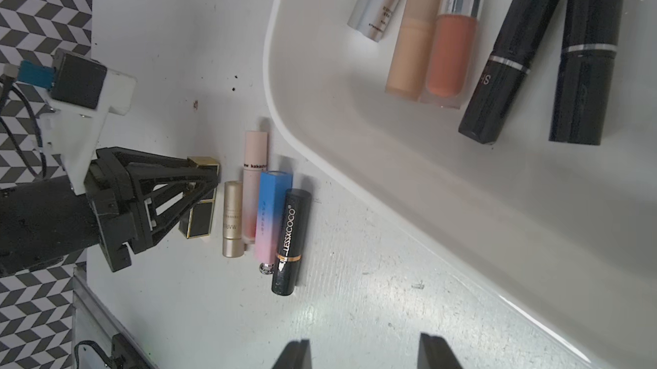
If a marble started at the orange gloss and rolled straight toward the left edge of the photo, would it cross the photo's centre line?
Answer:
yes
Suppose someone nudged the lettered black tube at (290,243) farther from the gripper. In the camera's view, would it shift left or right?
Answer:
left
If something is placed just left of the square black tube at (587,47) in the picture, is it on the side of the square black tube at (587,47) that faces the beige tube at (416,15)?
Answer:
yes
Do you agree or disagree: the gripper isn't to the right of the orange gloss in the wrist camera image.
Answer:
agree
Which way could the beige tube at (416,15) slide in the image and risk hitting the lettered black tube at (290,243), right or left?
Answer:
left
